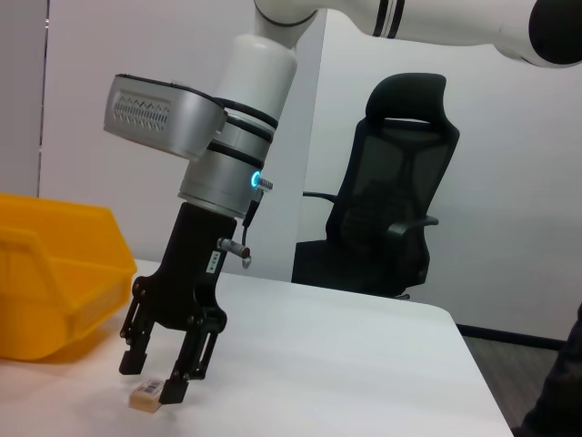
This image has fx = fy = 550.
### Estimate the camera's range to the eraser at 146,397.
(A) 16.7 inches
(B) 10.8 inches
A

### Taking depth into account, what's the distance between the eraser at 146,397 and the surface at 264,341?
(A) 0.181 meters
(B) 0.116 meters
A

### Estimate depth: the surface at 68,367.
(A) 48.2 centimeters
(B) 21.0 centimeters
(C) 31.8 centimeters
A

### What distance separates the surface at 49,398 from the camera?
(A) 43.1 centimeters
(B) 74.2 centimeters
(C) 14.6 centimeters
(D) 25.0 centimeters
A

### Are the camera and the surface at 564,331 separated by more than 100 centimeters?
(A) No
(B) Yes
B

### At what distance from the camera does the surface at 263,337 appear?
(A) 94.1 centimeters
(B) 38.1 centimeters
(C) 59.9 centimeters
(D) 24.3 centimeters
C

